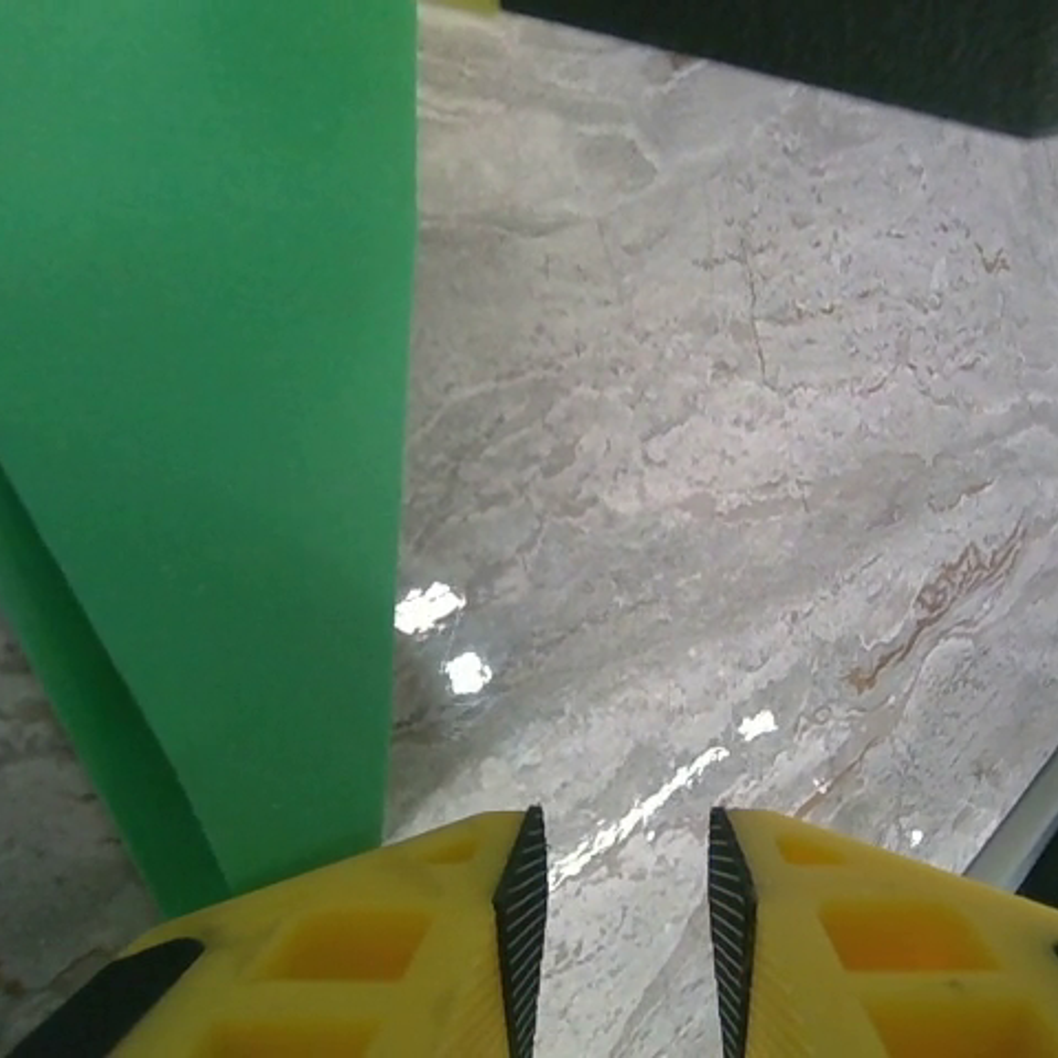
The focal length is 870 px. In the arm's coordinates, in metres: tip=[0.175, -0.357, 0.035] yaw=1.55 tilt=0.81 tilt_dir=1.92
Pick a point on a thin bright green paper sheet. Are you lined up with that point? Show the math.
Thin bright green paper sheet: pixel (155, 192)
Spot straight below the gripper: (501, 784)
Gap right in the image ≈ -0.035 m
Gap up in the image ≈ 0.065 m
Image right, in the arm's axes = (cos(yaw), sin(yaw)) = (cos(1.55), sin(1.55)) = (0.021, 1.000)
Image up, in the arm's axes = (-sin(yaw), cos(yaw)) = (-1.000, 0.021)
Move = gap right * image right + gap up * image up = -0.035 * (0.021, 1.000) + 0.065 * (-1.000, 0.021) = (-0.066, -0.034) m
Target = tip + move = (0.175, -0.357) + (-0.066, -0.034) = (0.109, -0.391) m
Distance to move = sqrt((-0.066)^2 + (-0.034)^2) = 0.074 m
Lined up (within 0.02 m)? 0.074 >= 0.02, so no
